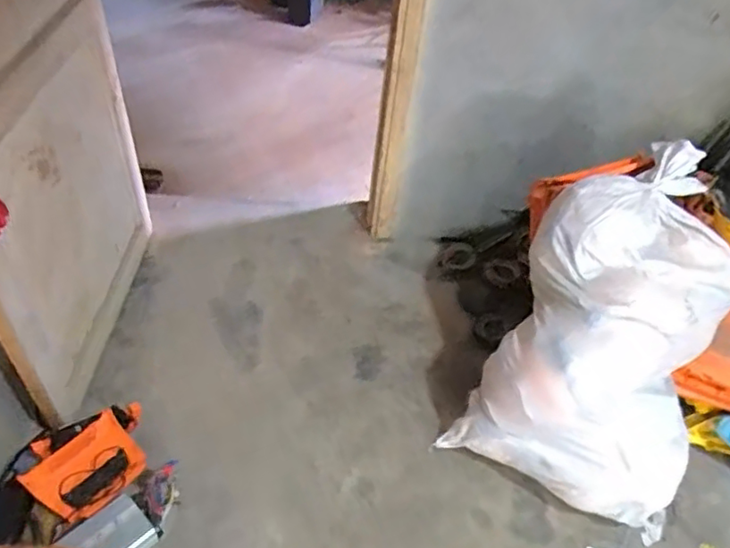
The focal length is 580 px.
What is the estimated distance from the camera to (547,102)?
1723 mm

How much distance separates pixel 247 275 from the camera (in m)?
1.960

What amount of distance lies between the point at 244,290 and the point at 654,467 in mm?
1265

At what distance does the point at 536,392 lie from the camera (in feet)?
4.358

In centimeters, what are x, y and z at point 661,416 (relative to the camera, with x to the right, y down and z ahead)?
(67.0, 32.3, 133.7)

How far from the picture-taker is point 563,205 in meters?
1.366

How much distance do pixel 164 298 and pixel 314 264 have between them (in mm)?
506

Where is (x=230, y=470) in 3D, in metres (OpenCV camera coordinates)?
(-0.363, 0.533, 1.536)

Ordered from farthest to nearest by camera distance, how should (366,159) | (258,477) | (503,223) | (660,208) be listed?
(366,159) > (503,223) > (258,477) > (660,208)

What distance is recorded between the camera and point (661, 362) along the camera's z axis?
1312 mm

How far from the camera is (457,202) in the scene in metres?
1.945

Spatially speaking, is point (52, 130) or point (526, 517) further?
point (526, 517)

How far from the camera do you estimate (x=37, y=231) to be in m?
1.290

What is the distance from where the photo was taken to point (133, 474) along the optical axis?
1392 millimetres

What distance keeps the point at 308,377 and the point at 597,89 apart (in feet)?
3.836

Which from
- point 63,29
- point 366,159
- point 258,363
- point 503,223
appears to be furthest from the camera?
point 366,159

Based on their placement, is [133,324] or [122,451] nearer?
[122,451]

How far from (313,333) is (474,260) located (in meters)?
0.610

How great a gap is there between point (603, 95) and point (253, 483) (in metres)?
1.454

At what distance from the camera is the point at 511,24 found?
5.111ft

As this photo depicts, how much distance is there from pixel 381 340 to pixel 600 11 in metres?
1.059

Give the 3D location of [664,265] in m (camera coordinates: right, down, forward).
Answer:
(0.639, -0.017, 1.278)
